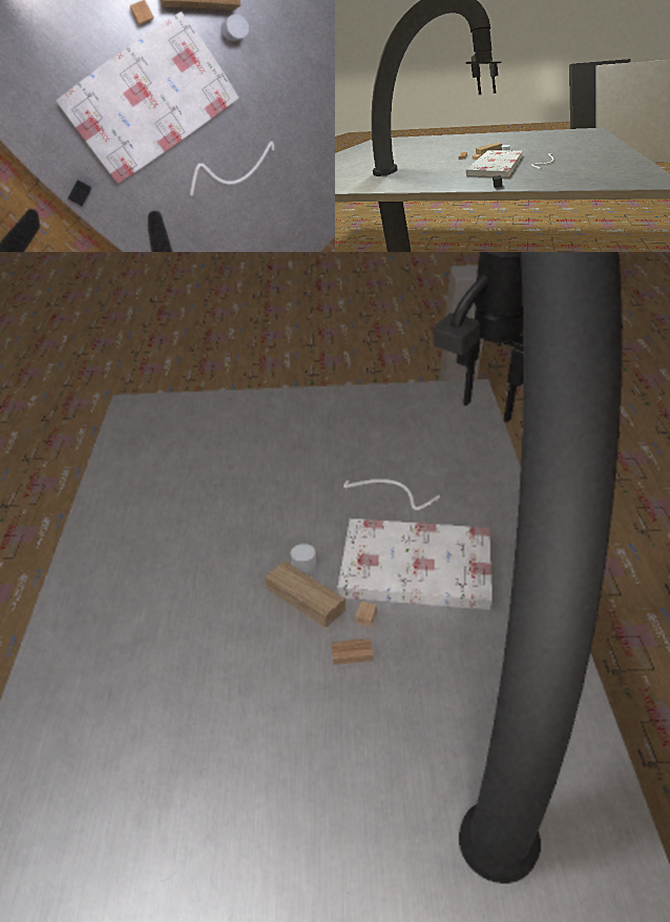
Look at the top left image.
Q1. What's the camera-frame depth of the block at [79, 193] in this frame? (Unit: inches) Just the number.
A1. 15

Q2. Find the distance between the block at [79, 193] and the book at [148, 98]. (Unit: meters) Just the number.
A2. 0.18

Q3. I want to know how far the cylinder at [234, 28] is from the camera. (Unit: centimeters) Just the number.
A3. 37

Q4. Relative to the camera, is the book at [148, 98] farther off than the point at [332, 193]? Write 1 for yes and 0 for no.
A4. 0

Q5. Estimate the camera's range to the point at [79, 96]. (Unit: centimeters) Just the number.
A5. 35

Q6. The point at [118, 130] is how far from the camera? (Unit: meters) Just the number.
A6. 0.37

